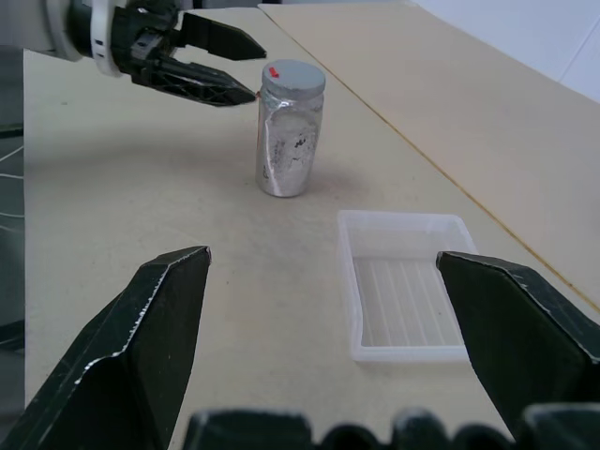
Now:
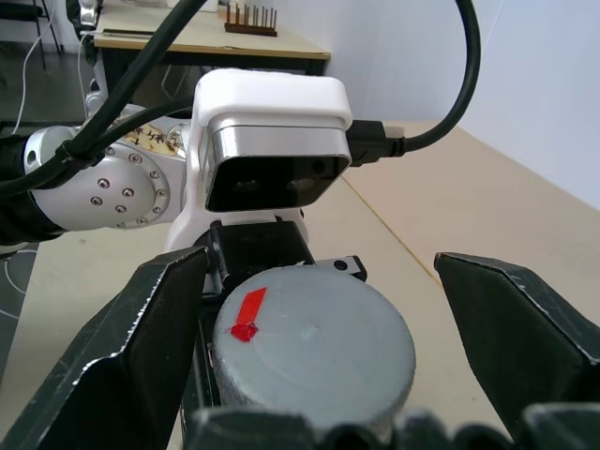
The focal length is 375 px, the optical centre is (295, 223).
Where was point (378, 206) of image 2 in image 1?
[335, 68]
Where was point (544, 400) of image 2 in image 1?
on the gripper
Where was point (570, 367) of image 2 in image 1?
on the gripper
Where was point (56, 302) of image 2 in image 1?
[46, 142]
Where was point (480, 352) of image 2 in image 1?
on the gripper
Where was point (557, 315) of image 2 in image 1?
on the gripper
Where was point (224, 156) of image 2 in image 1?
out of view
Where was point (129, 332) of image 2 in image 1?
on the gripper
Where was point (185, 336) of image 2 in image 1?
on the gripper
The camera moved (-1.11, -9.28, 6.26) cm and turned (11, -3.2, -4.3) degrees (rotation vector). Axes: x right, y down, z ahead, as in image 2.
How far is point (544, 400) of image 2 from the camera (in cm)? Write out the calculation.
In image 1: it moves with the camera, so can't triangulate
Depth by eye ≈ 6.4 cm
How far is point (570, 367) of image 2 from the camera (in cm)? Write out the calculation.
In image 1: it moves with the camera, so can't triangulate
Depth by eye ≈ 5.9 cm
